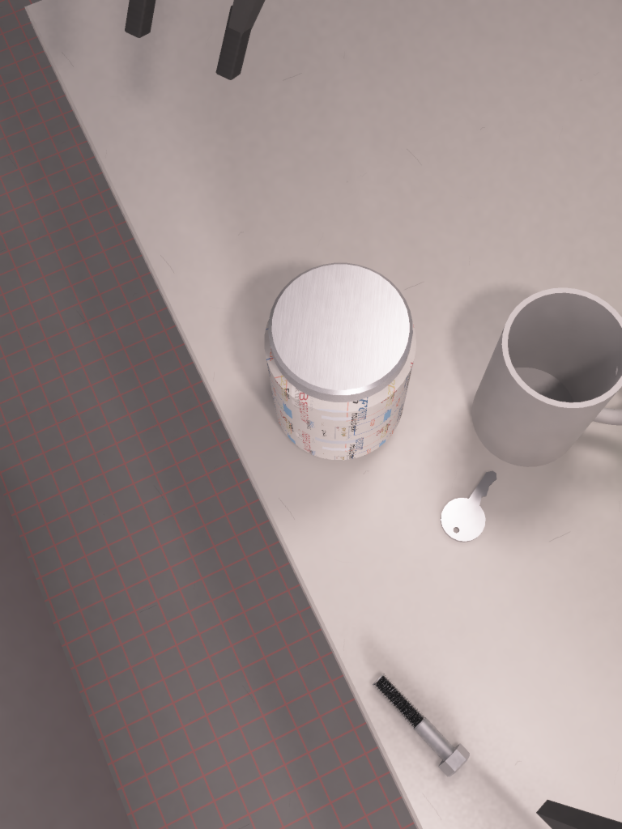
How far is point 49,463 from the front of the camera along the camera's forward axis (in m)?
1.449

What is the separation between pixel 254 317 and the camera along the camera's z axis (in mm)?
620

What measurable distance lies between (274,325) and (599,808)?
1.057ft

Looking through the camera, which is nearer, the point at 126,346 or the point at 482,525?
the point at 482,525

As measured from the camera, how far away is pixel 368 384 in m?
0.478

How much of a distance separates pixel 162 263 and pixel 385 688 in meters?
0.314

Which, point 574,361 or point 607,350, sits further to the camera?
point 574,361

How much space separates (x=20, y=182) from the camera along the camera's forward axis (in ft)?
5.295

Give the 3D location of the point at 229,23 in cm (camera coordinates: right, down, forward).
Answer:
(-3.4, -16.4, 39.0)

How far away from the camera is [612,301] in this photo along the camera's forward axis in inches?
24.34

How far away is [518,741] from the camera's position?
53.1 centimetres

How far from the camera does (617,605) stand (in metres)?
0.554

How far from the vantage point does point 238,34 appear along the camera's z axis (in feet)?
1.286

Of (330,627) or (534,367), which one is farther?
(534,367)

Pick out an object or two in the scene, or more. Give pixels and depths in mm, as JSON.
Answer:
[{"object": "bolt", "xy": [425, 729], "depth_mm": 522}, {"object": "jar", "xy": [339, 359], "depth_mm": 483}]

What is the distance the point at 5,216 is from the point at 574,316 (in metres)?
1.295

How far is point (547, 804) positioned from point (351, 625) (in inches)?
6.39

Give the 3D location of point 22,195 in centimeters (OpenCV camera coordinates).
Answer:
(-49.7, -37.7, 160.5)
